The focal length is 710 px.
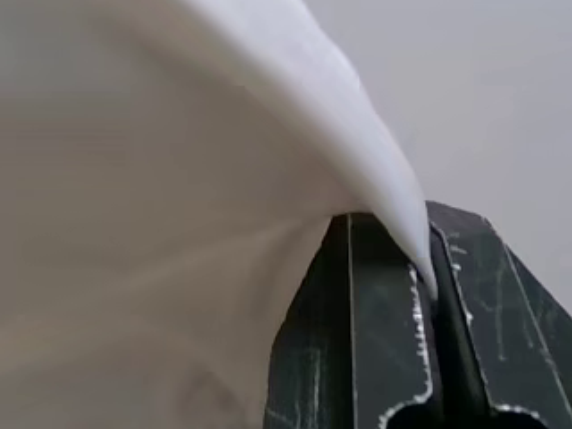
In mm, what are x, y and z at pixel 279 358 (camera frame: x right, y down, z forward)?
(0, 13, 64)

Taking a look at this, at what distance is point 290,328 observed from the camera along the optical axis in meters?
0.066

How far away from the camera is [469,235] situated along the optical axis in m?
0.072

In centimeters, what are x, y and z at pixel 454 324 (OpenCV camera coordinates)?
(1.6, 1.0, 6.7)

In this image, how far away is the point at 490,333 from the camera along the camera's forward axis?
64 millimetres

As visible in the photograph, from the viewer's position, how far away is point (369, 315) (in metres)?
0.067

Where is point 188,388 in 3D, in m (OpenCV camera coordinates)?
(-0.015, 0.027, 0.115)

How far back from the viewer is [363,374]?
0.064 meters

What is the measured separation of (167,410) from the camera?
11.8 centimetres

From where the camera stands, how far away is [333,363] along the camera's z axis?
64mm

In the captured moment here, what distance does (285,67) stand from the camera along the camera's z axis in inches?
2.99

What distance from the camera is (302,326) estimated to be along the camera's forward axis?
0.217 ft
